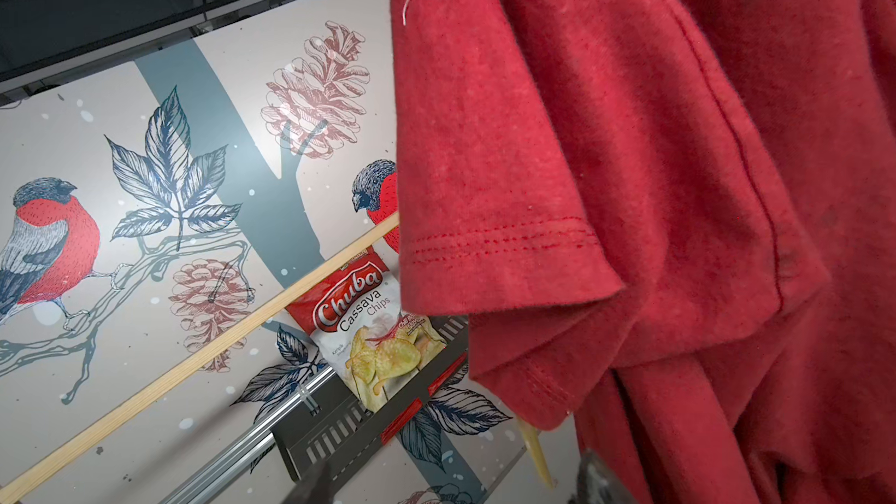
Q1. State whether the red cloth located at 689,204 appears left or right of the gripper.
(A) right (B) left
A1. (A)

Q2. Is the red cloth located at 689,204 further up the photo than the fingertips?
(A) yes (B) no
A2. (A)

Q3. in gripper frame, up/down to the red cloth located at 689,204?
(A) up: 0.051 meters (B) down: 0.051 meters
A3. (A)

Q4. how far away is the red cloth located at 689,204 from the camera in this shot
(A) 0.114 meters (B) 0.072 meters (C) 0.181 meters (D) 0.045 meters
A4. (A)

